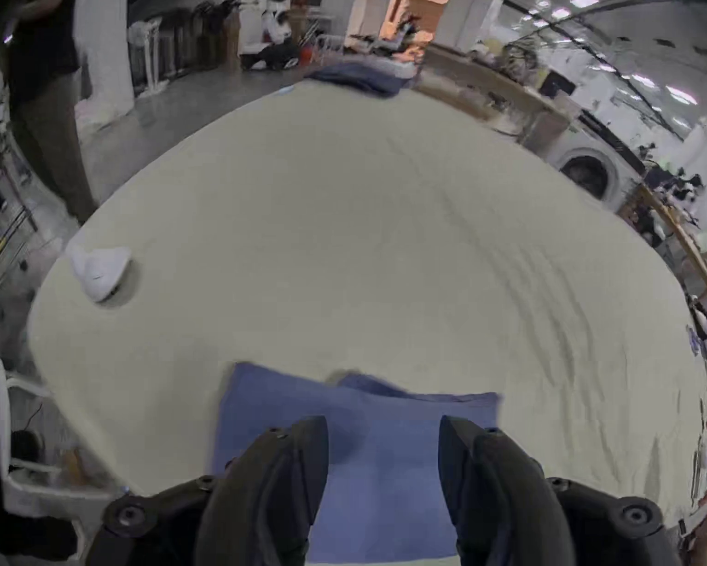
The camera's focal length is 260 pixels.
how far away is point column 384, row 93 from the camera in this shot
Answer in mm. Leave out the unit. 626
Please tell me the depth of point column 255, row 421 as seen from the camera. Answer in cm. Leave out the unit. 18.8
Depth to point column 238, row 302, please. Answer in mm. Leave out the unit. 244
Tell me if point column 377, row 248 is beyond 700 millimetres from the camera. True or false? False.
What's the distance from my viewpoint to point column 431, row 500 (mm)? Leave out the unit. 170
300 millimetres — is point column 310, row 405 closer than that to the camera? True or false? True.
